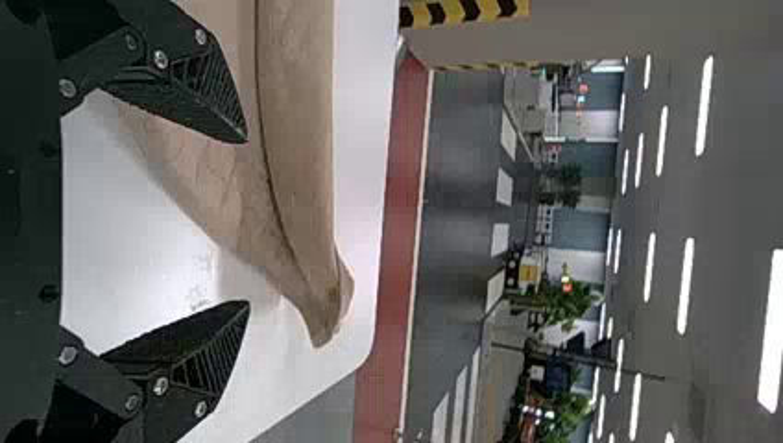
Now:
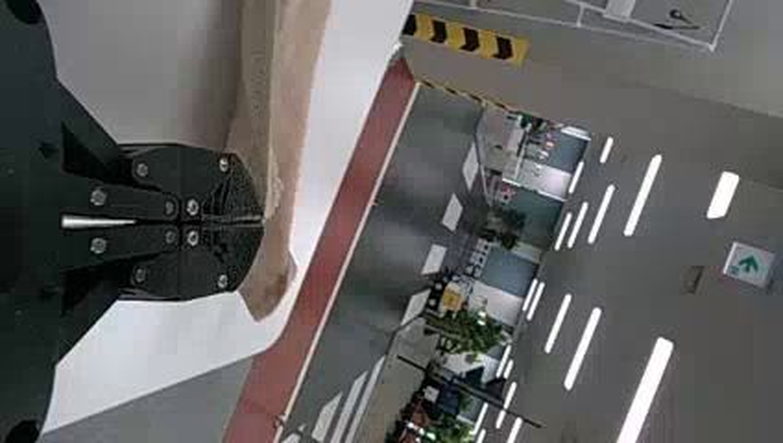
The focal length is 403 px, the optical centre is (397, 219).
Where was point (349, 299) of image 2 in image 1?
[428, 300]
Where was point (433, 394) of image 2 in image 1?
[538, 372]
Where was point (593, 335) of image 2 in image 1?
[693, 269]
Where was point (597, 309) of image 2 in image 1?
[689, 241]
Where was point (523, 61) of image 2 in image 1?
[530, 10]
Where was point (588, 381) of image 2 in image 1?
[701, 317]
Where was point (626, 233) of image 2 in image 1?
[697, 152]
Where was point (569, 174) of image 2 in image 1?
[614, 111]
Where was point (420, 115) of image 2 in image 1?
[442, 101]
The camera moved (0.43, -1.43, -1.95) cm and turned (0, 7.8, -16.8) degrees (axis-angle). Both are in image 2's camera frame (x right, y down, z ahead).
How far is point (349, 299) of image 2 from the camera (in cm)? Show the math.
Match in image 1: (428, 300)
Lens distortion: small
Corrected for the turn = (428, 300) rotated by (0, -7.8, 16.8) degrees = (349, 298)
Shift in y = 298 - 299 = -1 px, too small to triangulate
Estimated depth ≈ 376.1 cm
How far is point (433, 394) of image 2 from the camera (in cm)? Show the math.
Match in image 1: (538, 372)
Lens distortion: small
Corrected for the turn = (538, 372) rotated by (0, -7.8, 16.8) degrees = (432, 393)
Shift in x = 432 - 433 = -1 px, too small to triangulate
Estimated depth ≈ 1336.0 cm
